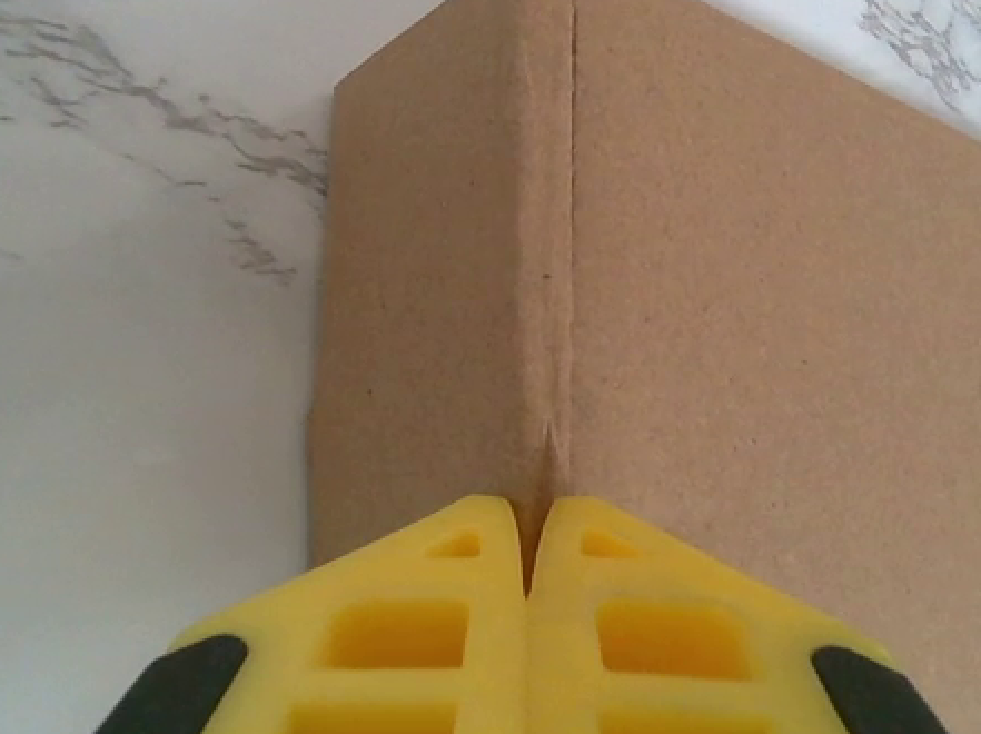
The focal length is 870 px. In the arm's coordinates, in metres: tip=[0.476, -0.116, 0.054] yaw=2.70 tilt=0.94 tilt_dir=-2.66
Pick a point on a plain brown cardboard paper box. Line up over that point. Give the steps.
Plain brown cardboard paper box: at (652, 265)
Where the gripper would land: (370, 524)
Offset right in the picture ≈ 0.015 m
Offset up in the picture ≈ 0.034 m
Picture right, in the arm's axes = (cos(yaw), sin(yaw)) = (cos(2.70), sin(2.70)) = (-0.904, 0.427)
Picture up, in the arm's axes = (-sin(yaw), cos(yaw)) = (-0.427, -0.904)
Move = offset right × picture right + offset up × picture up = 0.015 × (-0.904, 0.427) + 0.034 × (-0.427, -0.904) = (-0.028, -0.024) m
New position = tip + move = (0.476, -0.116) + (-0.028, -0.024) = (0.448, -0.140) m
Length of the move = √((-0.028)² + (-0.024)²) = 0.037 m
Lined up before moving (within 0.02 m)? 0.037 ≥ 0.02, so no
